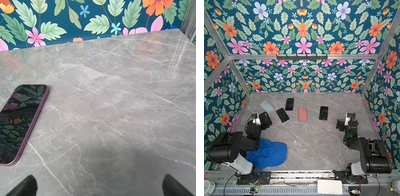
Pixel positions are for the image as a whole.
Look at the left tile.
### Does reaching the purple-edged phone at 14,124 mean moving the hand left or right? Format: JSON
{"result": "left"}

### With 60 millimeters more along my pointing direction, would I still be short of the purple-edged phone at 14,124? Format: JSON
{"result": true}

